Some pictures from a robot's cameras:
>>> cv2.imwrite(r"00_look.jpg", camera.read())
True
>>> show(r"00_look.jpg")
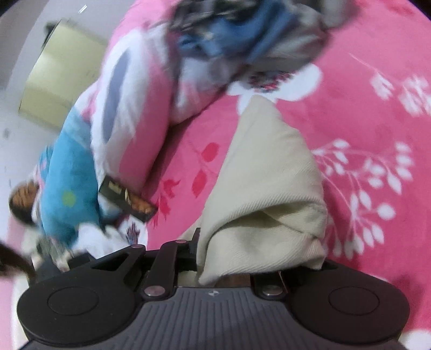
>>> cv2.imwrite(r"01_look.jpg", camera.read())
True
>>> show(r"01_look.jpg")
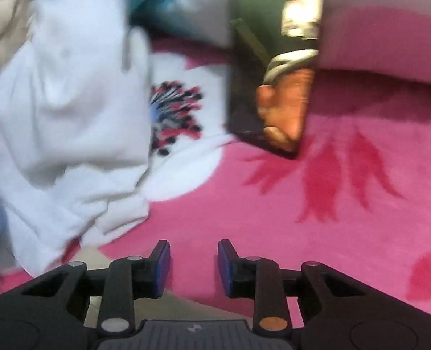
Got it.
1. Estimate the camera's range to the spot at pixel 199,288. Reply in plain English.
From the look of it, the spot at pixel 199,288 is 6.6 in from the camera.
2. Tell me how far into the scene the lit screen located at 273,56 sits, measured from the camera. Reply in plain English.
The camera sees the lit screen located at 273,56 at a depth of 7.4 in.
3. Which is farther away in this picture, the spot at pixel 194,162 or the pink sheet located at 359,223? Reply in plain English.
As for the spot at pixel 194,162 and the pink sheet located at 359,223, the farther away is the spot at pixel 194,162.
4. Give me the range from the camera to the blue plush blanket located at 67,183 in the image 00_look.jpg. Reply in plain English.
The blue plush blanket located at 67,183 in the image 00_look.jpg lies at roughly 19.7 in from the camera.
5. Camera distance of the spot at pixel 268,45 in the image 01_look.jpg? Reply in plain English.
Relative to the camera, the spot at pixel 268,45 in the image 01_look.jpg sits at a depth of 7.3 in.
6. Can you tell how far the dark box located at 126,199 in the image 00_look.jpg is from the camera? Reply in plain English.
The camera sees the dark box located at 126,199 in the image 00_look.jpg at a depth of 18.8 in.
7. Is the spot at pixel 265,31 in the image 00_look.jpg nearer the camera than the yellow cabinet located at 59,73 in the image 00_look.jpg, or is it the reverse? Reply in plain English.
For the spot at pixel 265,31 in the image 00_look.jpg versus the yellow cabinet located at 59,73 in the image 00_look.jpg, closer to the camera is the spot at pixel 265,31 in the image 00_look.jpg.
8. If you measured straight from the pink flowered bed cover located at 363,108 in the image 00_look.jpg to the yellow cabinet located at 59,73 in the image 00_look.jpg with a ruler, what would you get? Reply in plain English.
The distance from the pink flowered bed cover located at 363,108 in the image 00_look.jpg to the yellow cabinet located at 59,73 in the image 00_look.jpg is 97.5 in.
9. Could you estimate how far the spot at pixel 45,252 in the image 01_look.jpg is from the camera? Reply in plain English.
The estimated depth of the spot at pixel 45,252 in the image 01_look.jpg from the camera is 6.9 in.
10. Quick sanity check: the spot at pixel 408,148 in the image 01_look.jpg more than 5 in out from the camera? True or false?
True.
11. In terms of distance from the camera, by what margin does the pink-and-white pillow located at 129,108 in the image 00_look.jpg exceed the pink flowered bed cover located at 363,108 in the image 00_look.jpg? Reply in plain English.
How much farther the pink-and-white pillow located at 129,108 in the image 00_look.jpg is than the pink flowered bed cover located at 363,108 in the image 00_look.jpg from the camera: 8.6 in.
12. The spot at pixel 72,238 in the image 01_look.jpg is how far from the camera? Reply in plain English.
The distance from the camera to the spot at pixel 72,238 in the image 01_look.jpg is 7.1 in.
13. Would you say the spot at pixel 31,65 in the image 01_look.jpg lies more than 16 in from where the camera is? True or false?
False.
